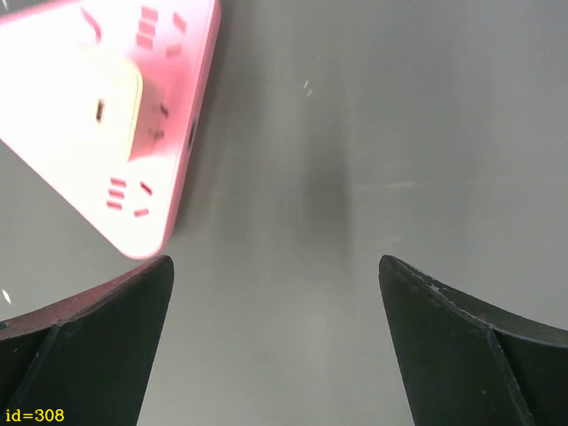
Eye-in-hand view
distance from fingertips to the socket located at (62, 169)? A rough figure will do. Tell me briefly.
0.12 m away.

